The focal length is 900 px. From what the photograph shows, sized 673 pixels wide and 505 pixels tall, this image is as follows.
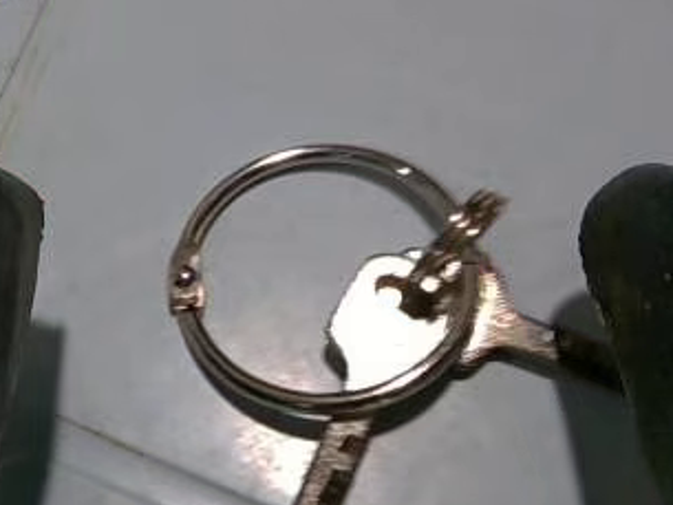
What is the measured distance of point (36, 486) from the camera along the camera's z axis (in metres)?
0.108

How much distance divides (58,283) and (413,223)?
5.0cm

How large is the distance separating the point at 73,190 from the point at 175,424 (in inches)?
1.48

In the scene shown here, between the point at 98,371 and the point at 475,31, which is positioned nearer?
the point at 98,371

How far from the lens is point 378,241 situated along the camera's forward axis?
126 millimetres

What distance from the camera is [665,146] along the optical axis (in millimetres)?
137

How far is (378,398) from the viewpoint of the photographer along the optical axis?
109mm

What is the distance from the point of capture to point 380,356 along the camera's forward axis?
0.110m

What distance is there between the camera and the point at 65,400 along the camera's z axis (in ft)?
0.371

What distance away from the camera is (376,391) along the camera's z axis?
0.356 ft

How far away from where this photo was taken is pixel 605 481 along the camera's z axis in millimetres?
114

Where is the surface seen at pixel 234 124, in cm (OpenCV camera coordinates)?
(-1.5, -2.0, 13.4)

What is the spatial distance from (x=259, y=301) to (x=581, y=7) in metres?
0.074

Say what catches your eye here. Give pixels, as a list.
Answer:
- large-ring keys [376, 325]

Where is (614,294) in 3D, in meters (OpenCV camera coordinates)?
(0.029, 0.004, 0.098)

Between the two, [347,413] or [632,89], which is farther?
[632,89]

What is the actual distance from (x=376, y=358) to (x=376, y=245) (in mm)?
20
